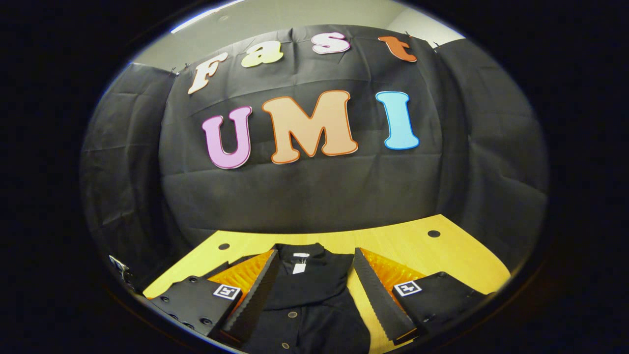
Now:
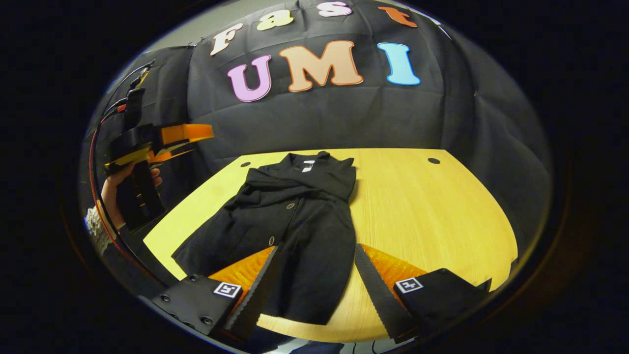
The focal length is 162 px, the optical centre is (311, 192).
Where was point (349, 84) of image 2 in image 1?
[342, 154]
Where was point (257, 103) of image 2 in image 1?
[235, 172]
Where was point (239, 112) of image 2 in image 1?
[213, 180]
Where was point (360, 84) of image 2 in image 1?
[354, 153]
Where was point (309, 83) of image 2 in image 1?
[296, 153]
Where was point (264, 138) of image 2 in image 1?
[242, 215]
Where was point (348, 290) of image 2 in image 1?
out of view
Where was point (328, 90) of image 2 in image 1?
[317, 161]
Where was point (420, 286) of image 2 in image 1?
on the gripper
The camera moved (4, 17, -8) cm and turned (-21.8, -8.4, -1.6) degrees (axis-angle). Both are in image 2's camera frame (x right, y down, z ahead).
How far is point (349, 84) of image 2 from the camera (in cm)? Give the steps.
In image 1: (342, 154)
Lens distortion: too large to triangulate
Depth ~ 55.3 cm
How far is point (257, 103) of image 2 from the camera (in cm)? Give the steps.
In image 1: (235, 172)
Lens distortion: too large to triangulate
Depth ~ 69.7 cm
